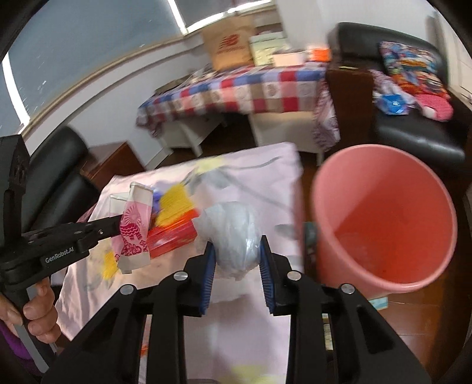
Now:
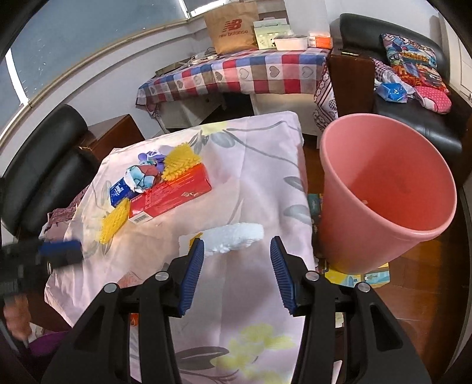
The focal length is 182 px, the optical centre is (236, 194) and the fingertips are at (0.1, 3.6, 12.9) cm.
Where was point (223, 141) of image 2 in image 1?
[217, 181]
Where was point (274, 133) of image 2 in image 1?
[268, 172]
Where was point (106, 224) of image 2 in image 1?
[109, 260]
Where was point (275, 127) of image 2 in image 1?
[269, 164]
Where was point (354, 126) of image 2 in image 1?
[351, 160]
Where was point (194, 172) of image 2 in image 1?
[188, 219]
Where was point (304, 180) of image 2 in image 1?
[298, 224]
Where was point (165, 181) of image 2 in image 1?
[161, 226]
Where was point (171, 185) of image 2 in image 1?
[167, 230]
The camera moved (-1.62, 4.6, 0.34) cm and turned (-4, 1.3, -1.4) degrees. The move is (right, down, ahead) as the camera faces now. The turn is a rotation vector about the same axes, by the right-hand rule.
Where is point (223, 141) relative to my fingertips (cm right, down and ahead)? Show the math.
Same point in image 1: (217, 181)
Lens distortion: small
Corrected for the turn = (217, 181) rotated by (4, -1.3, 1.4) degrees = (213, 168)
Disparity in y = 168 - 141 = 27 px
Pixels from centre = 168 - 194 = -26 px
Depth = (focal length * move down - pixels from centre * move ahead) / disparity = (182 * 4.6 - (-26) * 0.34) / 27 = (837.2 - (-8.84)) / 27 = 846.04 / 27 = 31.3 cm
Right of the camera ≈ -2.3 cm
Down from the camera ≈ -9.4 cm
Offset = (right, down, depth) - fingertips = (-2.3, -9.4, 31.3) - (0.1, 3.6, 12.9) = (-2.4, -13.0, 18.4) cm
Between the fingers? no
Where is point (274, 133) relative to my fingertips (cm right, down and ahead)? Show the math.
Same point in image 1: (268, 172)
Lens distortion: too large to triangulate
Depth ≈ 28.9 cm
Right of the camera ≈ 6.3 cm
Down from the camera ≈ -10.3 cm
Offset = (right, down, depth) - fingertips = (6.3, -10.3, 28.9) - (0.1, 3.6, 12.9) = (6.2, -13.9, 16.0) cm
Between the fingers? no
